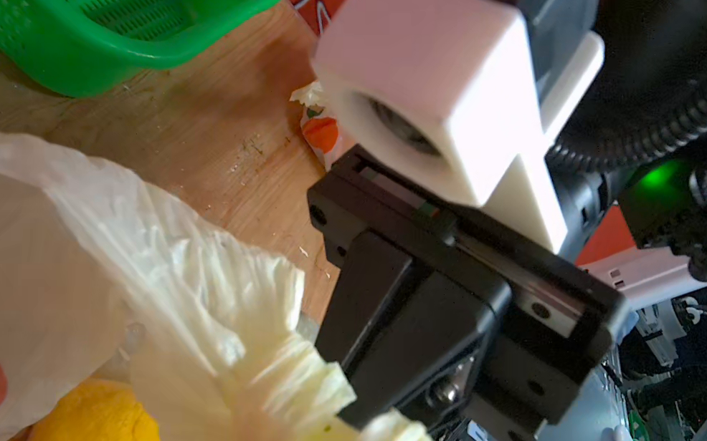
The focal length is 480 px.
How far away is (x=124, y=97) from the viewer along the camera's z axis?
1.315ft

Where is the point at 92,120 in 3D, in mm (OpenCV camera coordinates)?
(-190, -67, 370)

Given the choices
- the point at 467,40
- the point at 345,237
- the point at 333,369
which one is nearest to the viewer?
the point at 467,40

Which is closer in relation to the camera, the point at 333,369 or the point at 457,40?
the point at 457,40

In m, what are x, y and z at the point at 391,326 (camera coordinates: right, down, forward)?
(0.011, 0.028, 0.133)

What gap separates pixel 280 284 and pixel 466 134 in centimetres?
7.5

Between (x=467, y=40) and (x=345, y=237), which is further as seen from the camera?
(x=345, y=237)

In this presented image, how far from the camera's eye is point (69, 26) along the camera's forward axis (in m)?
0.281

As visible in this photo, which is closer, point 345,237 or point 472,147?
point 472,147

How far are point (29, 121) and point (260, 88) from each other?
23.8 centimetres

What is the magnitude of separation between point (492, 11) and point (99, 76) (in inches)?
12.58

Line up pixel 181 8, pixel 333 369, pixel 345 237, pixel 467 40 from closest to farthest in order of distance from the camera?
1. pixel 467 40
2. pixel 333 369
3. pixel 345 237
4. pixel 181 8

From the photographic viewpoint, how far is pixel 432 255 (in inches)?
5.41

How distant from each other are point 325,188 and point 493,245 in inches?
2.13

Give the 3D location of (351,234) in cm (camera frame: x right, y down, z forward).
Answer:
(0.0, 0.5, 15.1)

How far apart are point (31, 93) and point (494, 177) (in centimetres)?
36.1

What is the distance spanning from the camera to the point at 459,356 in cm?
13.0

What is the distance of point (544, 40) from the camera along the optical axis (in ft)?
0.275

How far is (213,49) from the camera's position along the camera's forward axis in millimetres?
506

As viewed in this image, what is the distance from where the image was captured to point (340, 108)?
0.093 m

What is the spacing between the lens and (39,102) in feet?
1.140

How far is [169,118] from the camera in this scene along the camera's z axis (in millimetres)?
423

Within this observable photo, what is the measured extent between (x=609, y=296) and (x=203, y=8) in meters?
0.471
